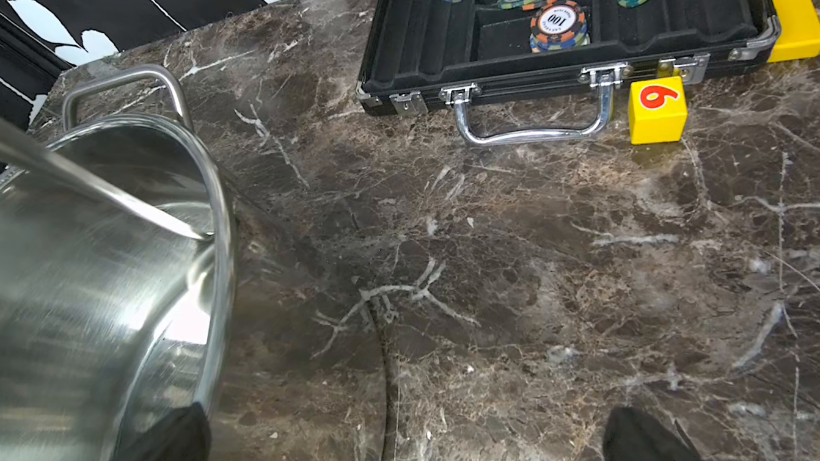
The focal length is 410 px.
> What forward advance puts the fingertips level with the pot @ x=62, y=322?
0.150 m
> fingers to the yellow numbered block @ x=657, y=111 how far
0.238 m
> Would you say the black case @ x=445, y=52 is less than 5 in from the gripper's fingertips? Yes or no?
no
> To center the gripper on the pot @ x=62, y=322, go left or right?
left
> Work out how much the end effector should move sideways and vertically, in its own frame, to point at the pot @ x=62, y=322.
0.236 m left, 0.115 m down
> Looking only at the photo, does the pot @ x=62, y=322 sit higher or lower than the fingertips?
higher
